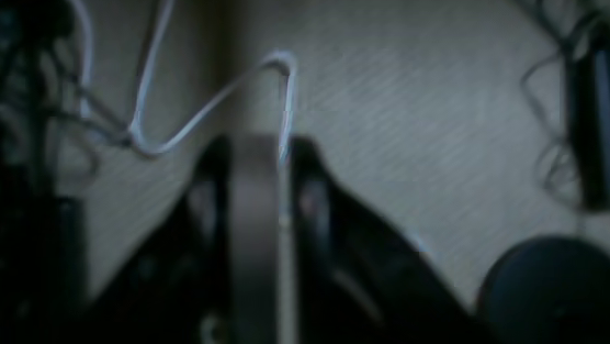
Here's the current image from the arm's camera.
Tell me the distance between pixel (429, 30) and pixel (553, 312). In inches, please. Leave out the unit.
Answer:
15.1
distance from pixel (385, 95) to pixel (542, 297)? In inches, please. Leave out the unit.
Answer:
12.6
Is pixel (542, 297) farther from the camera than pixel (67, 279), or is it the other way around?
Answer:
pixel (542, 297)
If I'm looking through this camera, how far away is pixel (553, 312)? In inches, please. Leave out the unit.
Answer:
29.8
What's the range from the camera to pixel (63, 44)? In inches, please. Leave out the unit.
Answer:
26.9
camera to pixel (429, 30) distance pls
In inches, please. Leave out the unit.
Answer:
30.2
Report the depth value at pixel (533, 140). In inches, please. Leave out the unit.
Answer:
30.6
